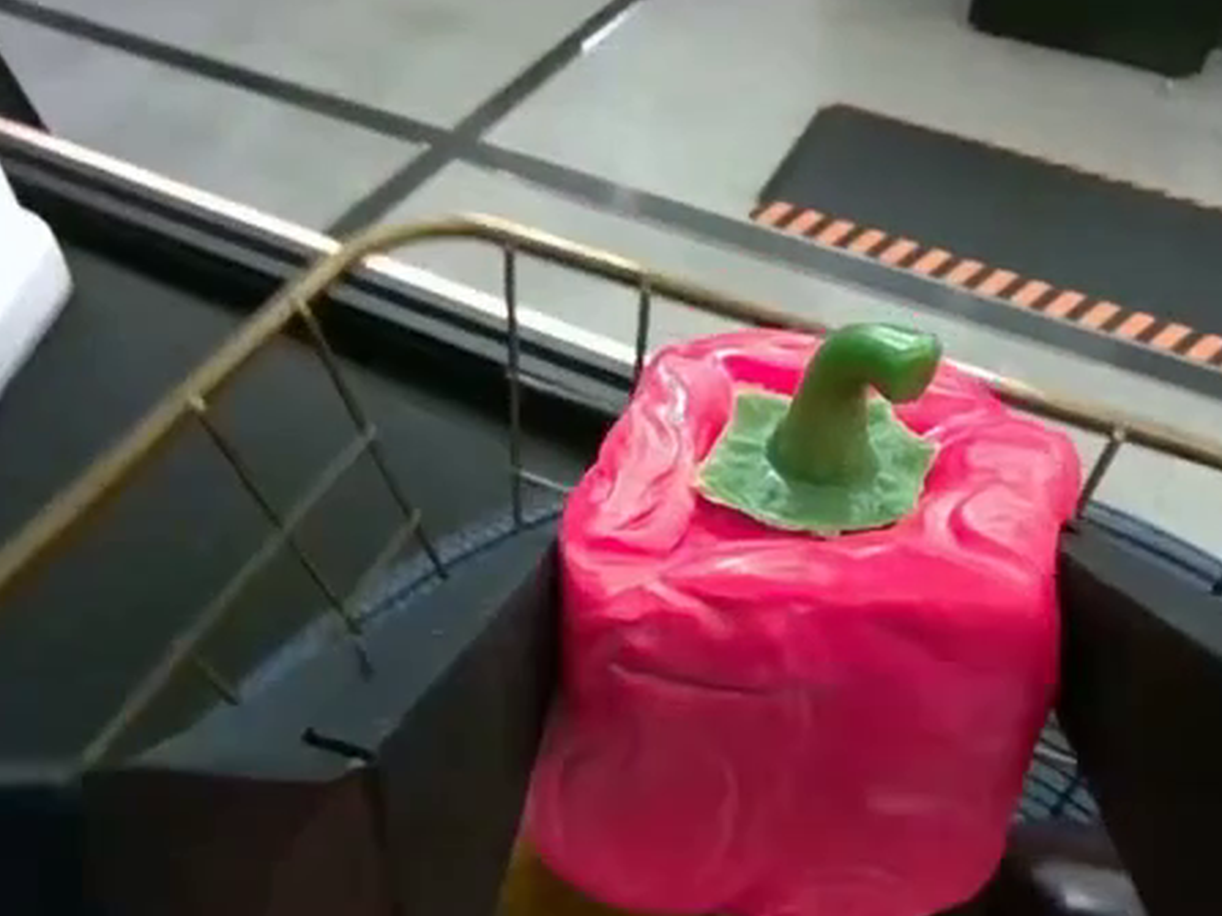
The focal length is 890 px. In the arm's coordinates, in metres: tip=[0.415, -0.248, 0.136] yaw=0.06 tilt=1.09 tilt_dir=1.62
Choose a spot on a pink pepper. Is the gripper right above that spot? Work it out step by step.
Pink pepper: pixel (807, 635)
Where the gripper would land: (817, 576)
Error right in the picture ≈ -0.003 m
Error up in the picture ≈ -0.017 m
Picture right, in the arm's axes = (cos(yaw), sin(yaw)) = (cos(0.06), sin(0.06)) = (0.998, 0.060)
Picture up, in the arm's axes = (-sin(yaw), cos(yaw)) = (-0.060, 0.998)
Move = error right × picture right + error up × picture up = -0.003 × (0.998, 0.060) + (-0.017) × (-0.060, 0.998) = (-0.002, -0.017) m
New position = tip + move = (0.415, -0.248) + (-0.002, -0.017) = (0.413, -0.265) m
Length of the move = √((-0.002)² + (-0.017)²) = 0.017 m
Lined up (within 0.02 m)? 0.017 < 0.02, so yes
